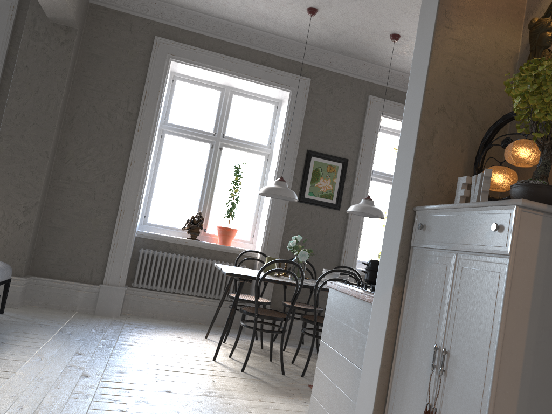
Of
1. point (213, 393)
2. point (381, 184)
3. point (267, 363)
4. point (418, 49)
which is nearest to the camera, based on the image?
point (418, 49)

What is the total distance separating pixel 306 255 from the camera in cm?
423

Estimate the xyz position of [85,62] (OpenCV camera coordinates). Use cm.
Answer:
(-218, -149, 492)

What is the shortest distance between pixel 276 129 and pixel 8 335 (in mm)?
3502

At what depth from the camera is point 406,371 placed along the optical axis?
1.92m

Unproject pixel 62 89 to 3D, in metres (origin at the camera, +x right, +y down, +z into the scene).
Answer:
(-2.29, -1.15, 4.68)

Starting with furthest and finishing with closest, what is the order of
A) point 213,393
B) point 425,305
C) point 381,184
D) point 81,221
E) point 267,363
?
point 381,184
point 81,221
point 267,363
point 213,393
point 425,305

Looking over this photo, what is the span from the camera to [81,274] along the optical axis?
484 cm

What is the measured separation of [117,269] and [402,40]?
148 inches

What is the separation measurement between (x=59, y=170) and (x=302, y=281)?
2.80 m

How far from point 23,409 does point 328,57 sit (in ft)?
15.0

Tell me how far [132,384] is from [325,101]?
3769 millimetres

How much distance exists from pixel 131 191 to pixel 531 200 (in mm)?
4203

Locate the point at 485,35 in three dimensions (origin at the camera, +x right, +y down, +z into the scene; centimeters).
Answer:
(88, -80, 223)

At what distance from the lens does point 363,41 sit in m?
5.08

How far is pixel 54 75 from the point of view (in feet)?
15.3

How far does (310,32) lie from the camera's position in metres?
5.09

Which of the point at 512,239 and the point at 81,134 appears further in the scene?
the point at 81,134

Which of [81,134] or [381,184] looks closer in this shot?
[81,134]

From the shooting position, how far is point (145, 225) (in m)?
5.40

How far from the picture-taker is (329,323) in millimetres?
2847

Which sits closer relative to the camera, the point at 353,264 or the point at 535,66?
the point at 535,66

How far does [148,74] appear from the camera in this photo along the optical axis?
16.6ft
